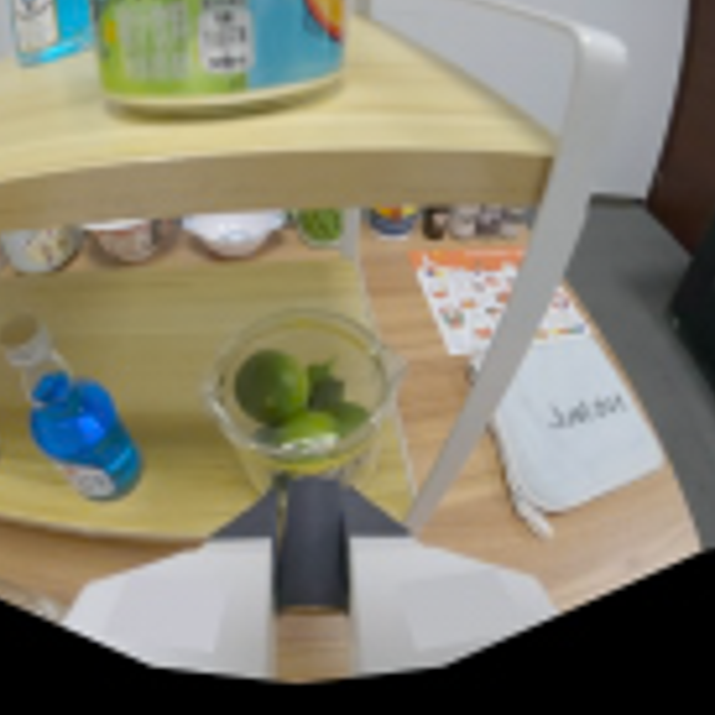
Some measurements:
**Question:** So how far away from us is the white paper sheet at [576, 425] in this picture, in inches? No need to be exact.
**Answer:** 16 inches

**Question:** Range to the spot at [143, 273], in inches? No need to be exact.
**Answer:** 12 inches

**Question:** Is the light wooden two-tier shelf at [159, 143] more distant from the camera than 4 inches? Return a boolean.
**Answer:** False

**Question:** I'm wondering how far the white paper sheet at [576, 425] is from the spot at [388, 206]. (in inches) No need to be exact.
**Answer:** 16 inches

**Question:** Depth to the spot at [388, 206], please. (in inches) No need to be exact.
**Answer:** 3 inches

